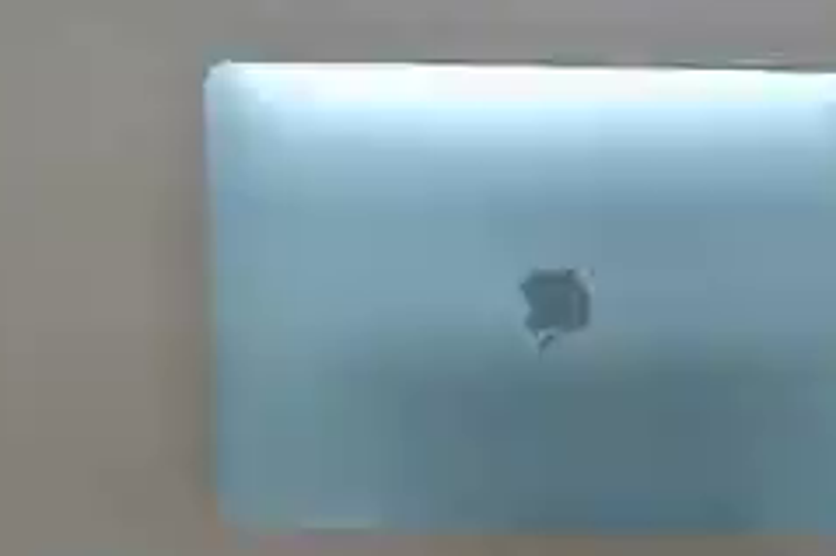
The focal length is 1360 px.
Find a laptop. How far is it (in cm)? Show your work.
Position in the image: (526, 295)
Edge pixels: (556, 529), (562, 67)
Apparent size = √((562 - 556)² + (529 - 67)²) = 462 px
Physical size ≈ 21.1 cm
Distance = focal length × physical size / apparent size = 1360 × 21.1 / 462 = 62.1 cm
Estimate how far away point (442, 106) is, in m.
0.582
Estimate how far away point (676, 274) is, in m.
0.591
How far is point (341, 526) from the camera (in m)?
0.623
